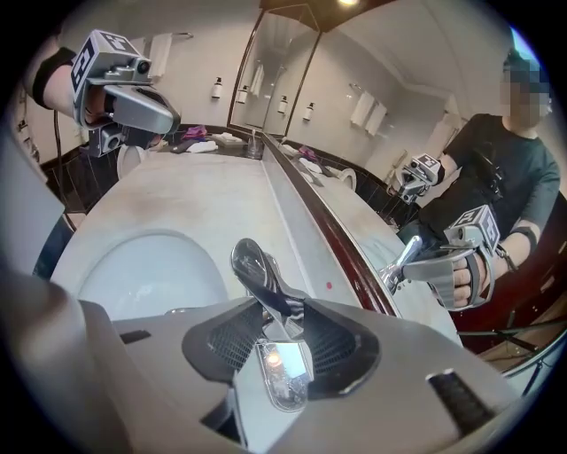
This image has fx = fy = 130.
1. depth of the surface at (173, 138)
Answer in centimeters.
73.5
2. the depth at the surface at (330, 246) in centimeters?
19.7
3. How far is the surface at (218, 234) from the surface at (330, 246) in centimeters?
23.2
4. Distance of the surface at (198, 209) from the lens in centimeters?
31.1
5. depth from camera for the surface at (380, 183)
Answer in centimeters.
136.1
